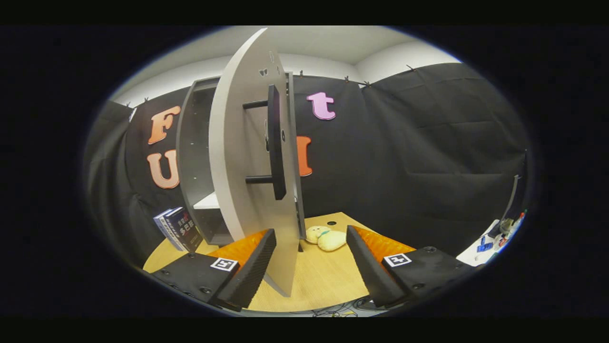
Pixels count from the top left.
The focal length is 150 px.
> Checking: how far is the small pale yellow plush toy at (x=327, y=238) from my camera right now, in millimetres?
540 mm
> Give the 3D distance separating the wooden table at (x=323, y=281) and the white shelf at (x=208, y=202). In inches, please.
21.2 in
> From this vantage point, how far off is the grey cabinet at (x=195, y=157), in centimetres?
51.1 cm
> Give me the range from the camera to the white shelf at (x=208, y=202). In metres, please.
0.497 m
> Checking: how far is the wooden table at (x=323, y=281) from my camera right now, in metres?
0.346 m
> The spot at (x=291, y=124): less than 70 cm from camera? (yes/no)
yes
